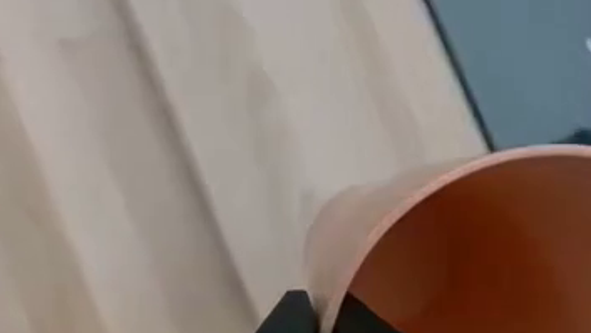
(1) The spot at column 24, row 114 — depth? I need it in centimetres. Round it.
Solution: It's roughly 38 centimetres from the lens.
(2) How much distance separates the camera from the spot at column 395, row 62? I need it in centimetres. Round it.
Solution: Around 39 centimetres.
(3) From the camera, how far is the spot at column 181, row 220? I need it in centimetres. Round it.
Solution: Around 39 centimetres.
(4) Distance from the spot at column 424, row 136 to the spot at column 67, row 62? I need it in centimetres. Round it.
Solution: approx 26 centimetres
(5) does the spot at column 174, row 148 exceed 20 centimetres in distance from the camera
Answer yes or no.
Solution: Yes.
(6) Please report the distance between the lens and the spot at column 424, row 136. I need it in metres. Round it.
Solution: I'd estimate 0.38 metres.
